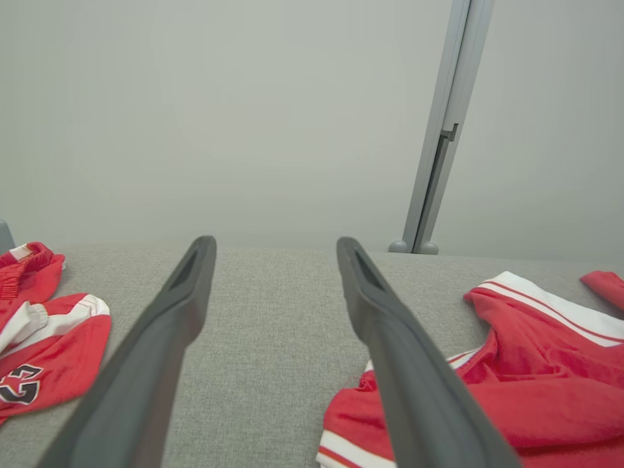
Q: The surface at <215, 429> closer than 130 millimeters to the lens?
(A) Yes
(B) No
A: (B)
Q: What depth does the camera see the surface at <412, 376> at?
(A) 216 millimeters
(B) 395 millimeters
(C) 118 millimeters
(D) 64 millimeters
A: (D)
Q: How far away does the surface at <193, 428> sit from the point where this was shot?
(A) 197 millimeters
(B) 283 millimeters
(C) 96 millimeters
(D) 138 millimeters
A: (A)
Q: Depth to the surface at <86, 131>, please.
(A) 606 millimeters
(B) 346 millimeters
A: (A)
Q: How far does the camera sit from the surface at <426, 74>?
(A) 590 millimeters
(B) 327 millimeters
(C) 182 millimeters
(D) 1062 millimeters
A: (A)
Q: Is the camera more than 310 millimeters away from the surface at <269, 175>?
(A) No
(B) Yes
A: (B)
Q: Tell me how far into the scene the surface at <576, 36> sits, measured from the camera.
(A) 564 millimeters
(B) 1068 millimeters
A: (A)
